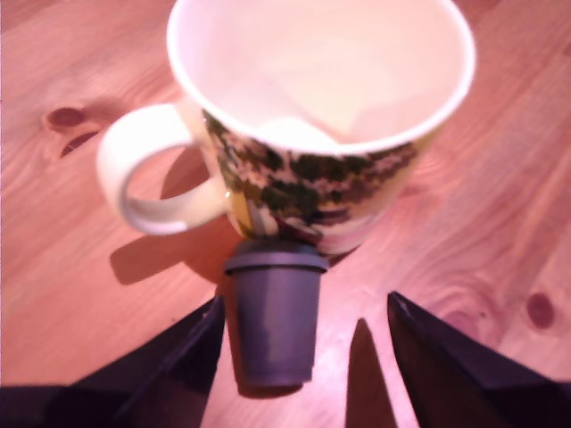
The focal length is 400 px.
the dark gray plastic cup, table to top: 4 cm
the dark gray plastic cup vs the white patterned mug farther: The white patterned mug
